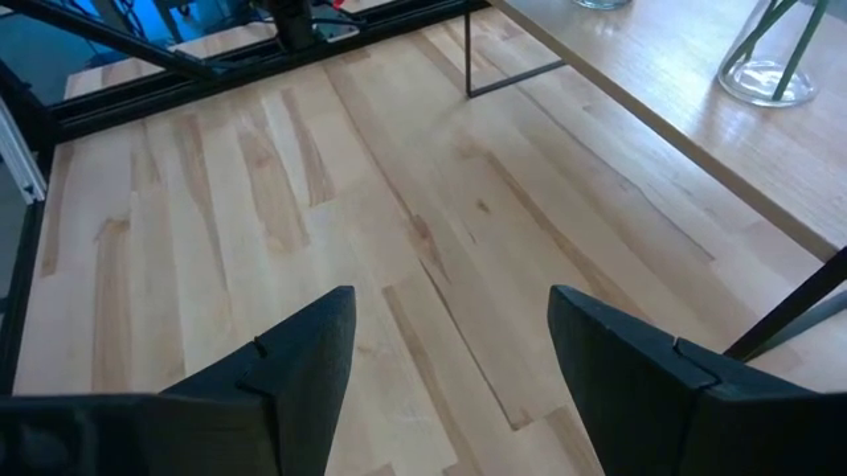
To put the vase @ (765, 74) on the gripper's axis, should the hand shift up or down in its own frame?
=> up
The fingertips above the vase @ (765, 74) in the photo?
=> no
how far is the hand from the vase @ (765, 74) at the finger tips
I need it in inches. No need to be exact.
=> around 11 inches
